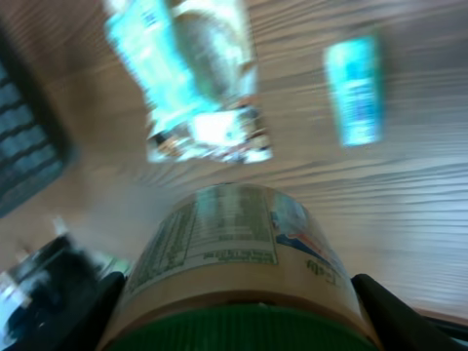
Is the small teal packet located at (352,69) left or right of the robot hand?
right
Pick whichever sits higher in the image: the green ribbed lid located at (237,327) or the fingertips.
the fingertips
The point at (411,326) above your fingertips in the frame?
no
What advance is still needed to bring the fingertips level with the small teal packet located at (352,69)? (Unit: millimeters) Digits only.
149
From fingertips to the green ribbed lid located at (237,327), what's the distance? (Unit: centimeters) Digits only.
4.0
